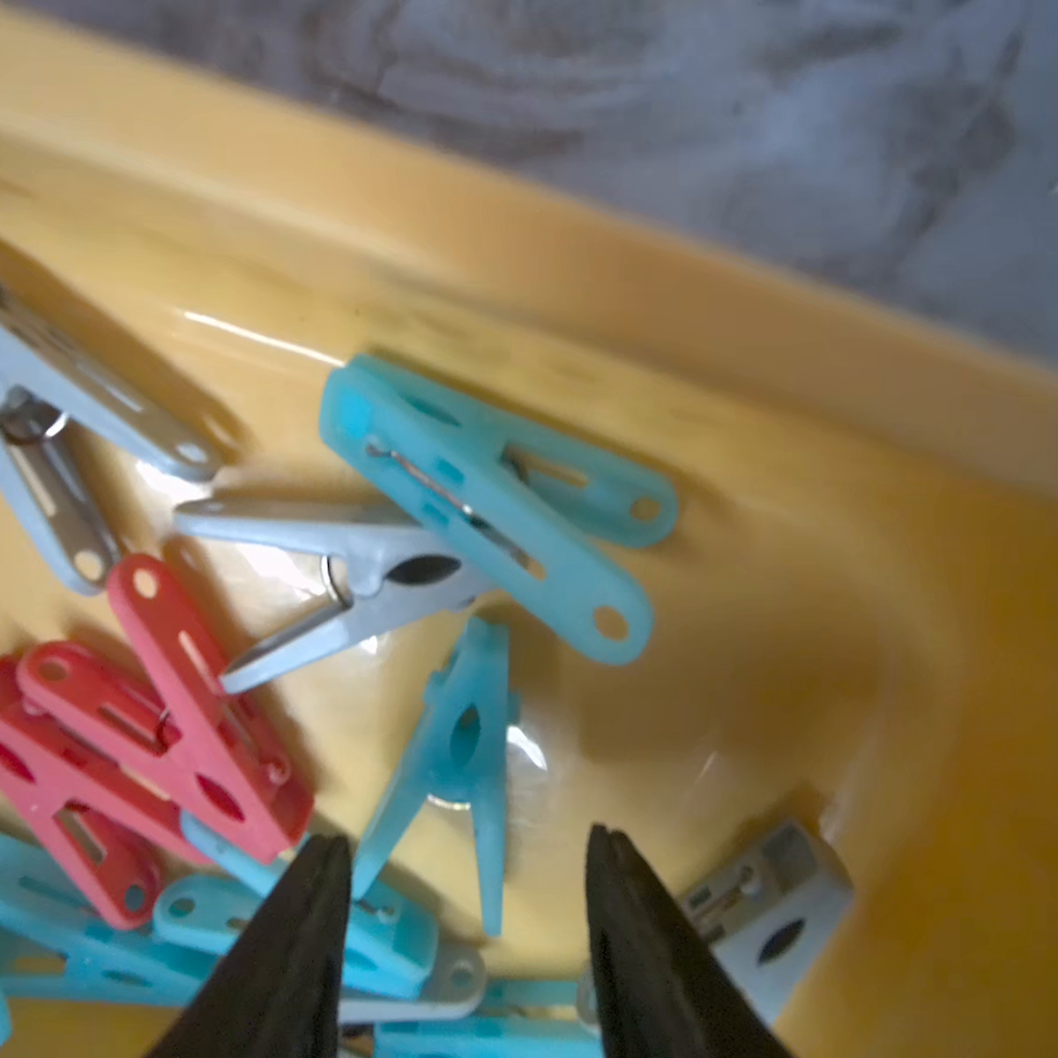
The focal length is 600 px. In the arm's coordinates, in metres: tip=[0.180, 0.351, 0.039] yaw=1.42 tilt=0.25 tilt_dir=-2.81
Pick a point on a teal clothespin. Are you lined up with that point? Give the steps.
Teal clothespin: pixel (457, 751)
Spot straight below the gripper: (481, 815)
Gap right in the picture ≈ -0.004 m
Gap up in the picture ≈ 0.013 m
Picture right, in the arm's axes = (cos(yaw), sin(yaw)) = (cos(1.42), sin(1.42)) = (0.150, 0.989)
Picture up, in the arm's axes = (-sin(yaw), cos(yaw)) = (-0.989, 0.150)
Move = gap right × picture right + gap up × picture up = -0.004 × (0.150, 0.989) + 0.013 × (-0.989, 0.150) = (-0.013, -0.002) m
Goal = tip + move = (0.180, 0.351) + (-0.013, -0.002) = (0.167, 0.349) m
Distance to move = √((-0.013)² + (-0.002)²) = 0.013 m
Lined up (within 0.02 m)? 0.013 < 0.02, so yes
